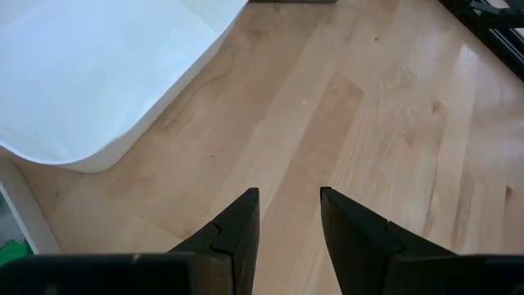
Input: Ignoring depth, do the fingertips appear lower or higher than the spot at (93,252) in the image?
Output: Higher
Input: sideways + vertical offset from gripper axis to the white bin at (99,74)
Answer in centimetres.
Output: Left 14.5 cm, then up 4.0 cm
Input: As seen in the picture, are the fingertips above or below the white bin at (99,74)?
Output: Below
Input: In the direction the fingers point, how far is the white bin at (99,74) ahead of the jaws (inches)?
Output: ~5.0 in
